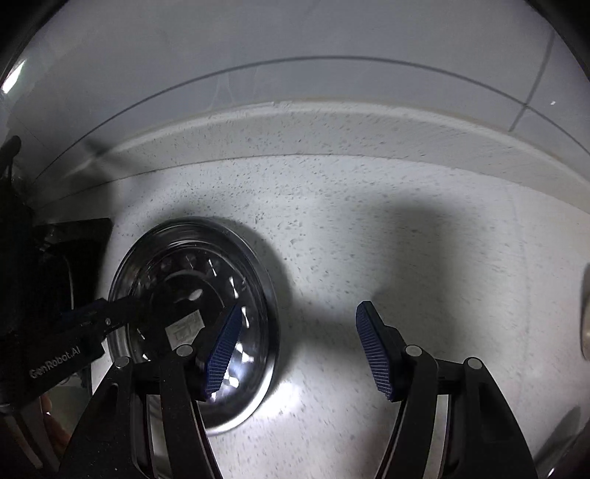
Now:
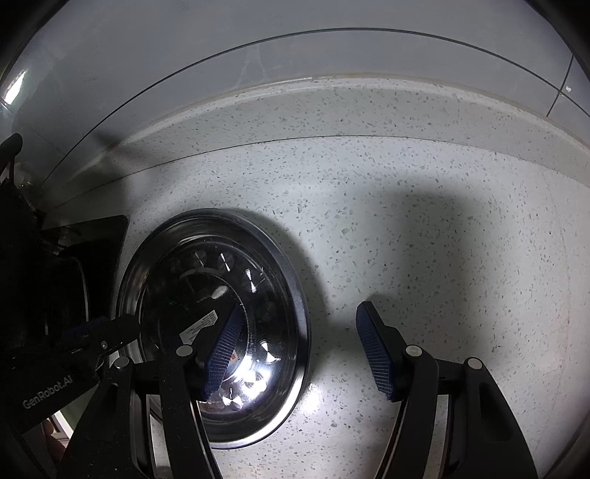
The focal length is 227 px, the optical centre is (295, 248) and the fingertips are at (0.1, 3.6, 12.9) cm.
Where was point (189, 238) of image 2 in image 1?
[178, 242]
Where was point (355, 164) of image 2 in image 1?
[309, 180]
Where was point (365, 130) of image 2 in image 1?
[322, 149]
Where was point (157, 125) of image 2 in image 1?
[141, 138]
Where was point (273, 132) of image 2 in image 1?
[240, 150]
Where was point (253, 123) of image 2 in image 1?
[223, 142]
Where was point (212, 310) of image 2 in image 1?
[197, 310]
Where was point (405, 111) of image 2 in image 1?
[357, 132]
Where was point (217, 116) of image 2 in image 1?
[192, 134]
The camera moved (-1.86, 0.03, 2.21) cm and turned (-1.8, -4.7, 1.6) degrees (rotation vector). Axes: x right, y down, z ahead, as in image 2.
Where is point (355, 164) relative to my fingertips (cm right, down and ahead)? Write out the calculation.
In image 1: (309, 180)
Lens distortion: too large to triangulate
Estimated depth ≈ 14.7 cm
Right of the camera ≈ 4.1 cm
Down from the camera ≈ -5.9 cm
Offset = (right, down, depth) - fingertips = (4.1, -5.9, 14.7) - (0.1, 3.6, 12.9) = (4.0, -9.5, 1.8) cm
Would the fingertips close on that exact spot? no
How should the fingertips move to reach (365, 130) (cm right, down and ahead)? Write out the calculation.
In image 1: (322, 149)
Lens distortion: too large to triangulate
Estimated depth ≈ 14.5 cm
Right of the camera ≈ 5.2 cm
Down from the camera ≈ -8.7 cm
Offset = (right, down, depth) - fingertips = (5.2, -8.7, 14.5) - (0.1, 3.6, 12.9) = (5.1, -12.3, 1.6) cm
Would the fingertips close on that exact spot? no
